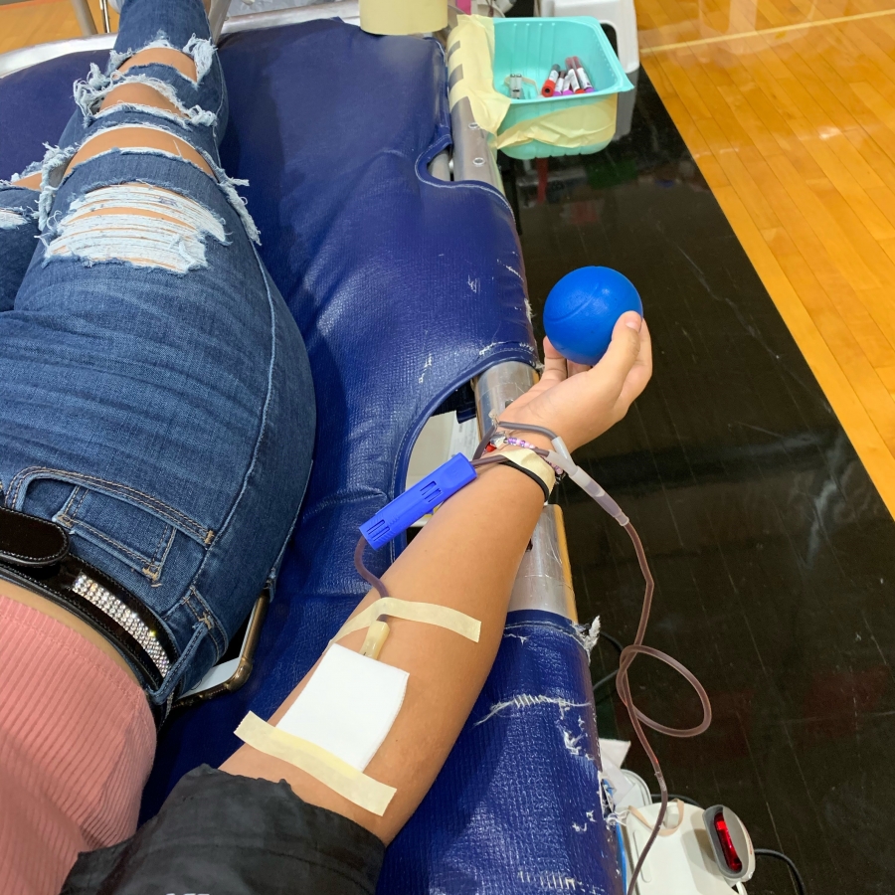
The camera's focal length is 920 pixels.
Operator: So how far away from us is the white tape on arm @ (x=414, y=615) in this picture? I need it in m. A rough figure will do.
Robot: 0.48 m.
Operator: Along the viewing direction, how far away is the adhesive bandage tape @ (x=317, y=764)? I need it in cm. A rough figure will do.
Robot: 44 cm.
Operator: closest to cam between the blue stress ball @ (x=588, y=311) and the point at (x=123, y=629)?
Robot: The point at (x=123, y=629).
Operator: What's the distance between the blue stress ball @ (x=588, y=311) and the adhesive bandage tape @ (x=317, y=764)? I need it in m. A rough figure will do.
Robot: 0.34 m.
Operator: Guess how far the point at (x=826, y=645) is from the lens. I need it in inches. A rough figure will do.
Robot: 35 in.
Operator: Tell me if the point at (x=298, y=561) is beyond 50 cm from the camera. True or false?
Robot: True.
